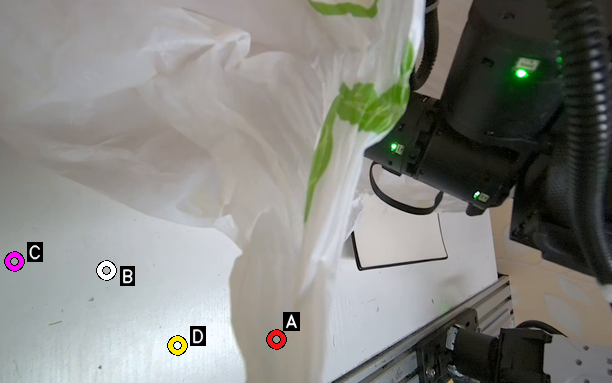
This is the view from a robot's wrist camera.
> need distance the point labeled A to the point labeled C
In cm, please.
~19.6 centimeters
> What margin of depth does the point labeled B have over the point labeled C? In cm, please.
~3.2 centimeters
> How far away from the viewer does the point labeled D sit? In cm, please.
~23.4 centimeters
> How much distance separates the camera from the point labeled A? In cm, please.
~8.2 centimeters
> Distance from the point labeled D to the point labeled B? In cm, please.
~8.0 centimeters
